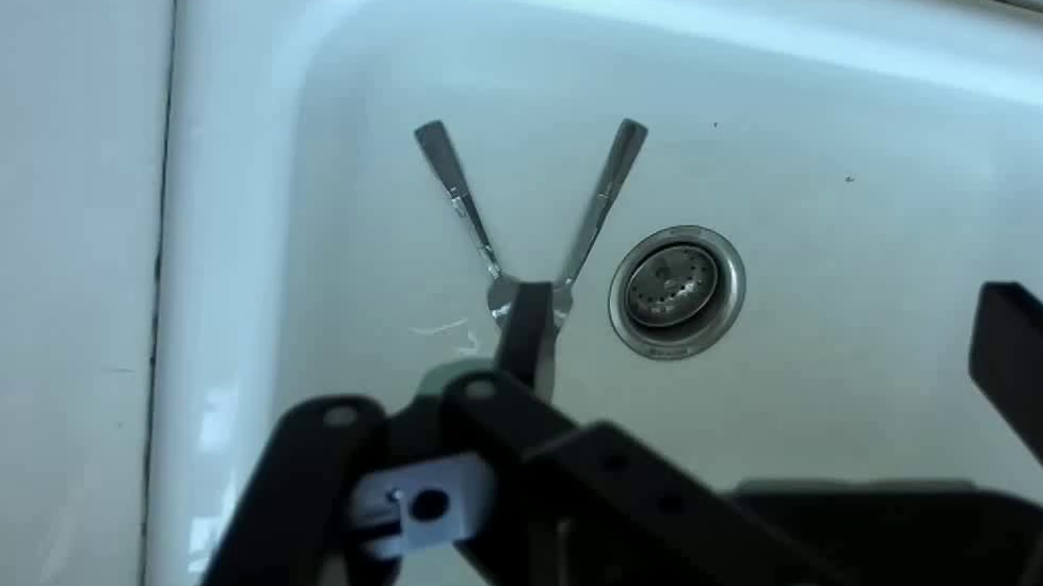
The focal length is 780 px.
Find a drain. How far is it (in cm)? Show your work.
Location: (676, 292)
Endpoints: (626, 344), (727, 242)
Size in the image = sqrt((727 - 626)^2 + (344 - 242)^2) = 144 px
Real size: about 11.4 cm
Distance from the camera = focal length * real size / size in the image = 780 * 11.4 / 144 = 61.8 cm
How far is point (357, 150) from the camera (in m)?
0.503
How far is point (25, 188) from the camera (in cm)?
31.0
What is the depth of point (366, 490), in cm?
10.3
